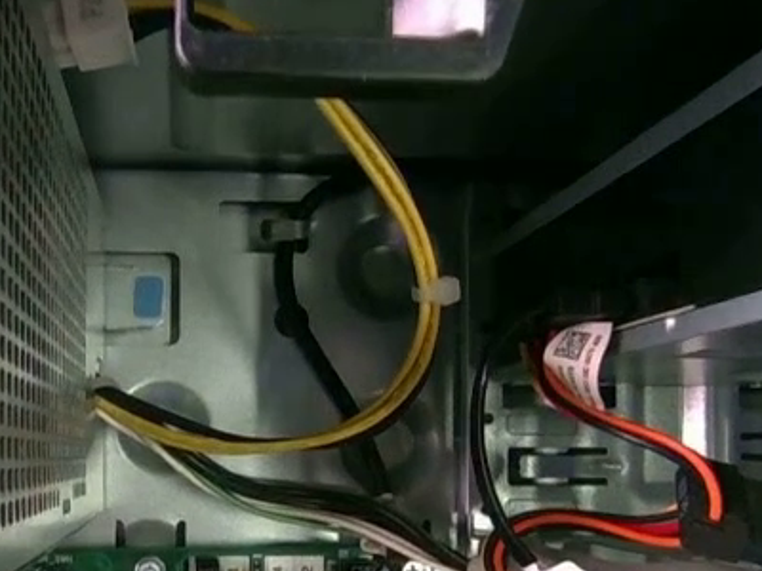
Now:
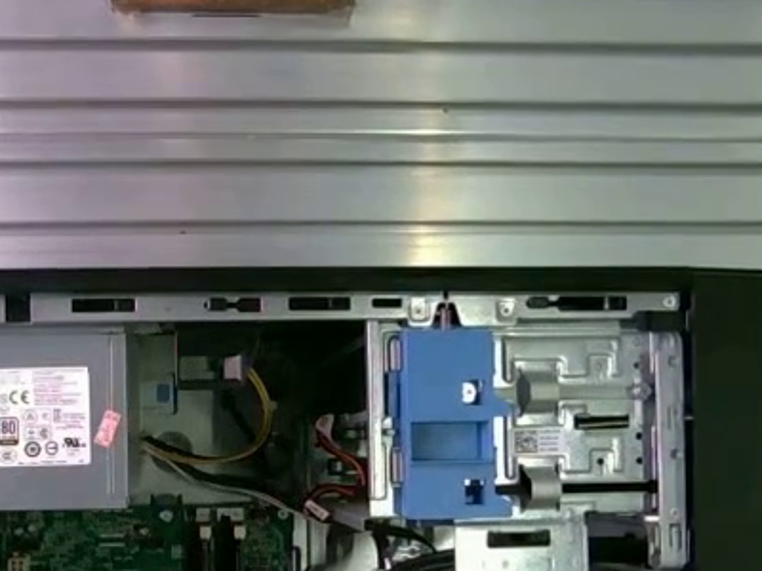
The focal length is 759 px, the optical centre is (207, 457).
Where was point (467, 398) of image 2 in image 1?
out of view
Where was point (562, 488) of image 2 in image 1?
out of view
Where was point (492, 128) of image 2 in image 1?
out of view
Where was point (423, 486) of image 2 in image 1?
out of view
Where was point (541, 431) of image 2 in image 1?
out of view
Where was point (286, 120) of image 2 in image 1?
out of view
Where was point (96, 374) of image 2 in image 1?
out of view
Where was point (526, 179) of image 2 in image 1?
out of view
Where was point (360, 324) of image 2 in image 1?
out of view
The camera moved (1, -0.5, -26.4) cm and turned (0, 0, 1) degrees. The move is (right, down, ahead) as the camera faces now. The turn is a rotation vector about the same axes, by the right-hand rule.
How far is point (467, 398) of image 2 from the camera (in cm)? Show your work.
Same point in image 1: out of view, so can't triangulate
Depth by eye ≈ 32.8 cm
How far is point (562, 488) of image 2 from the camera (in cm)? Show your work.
Same point in image 1: out of view, so can't triangulate
Depth by eye ≈ 33.3 cm
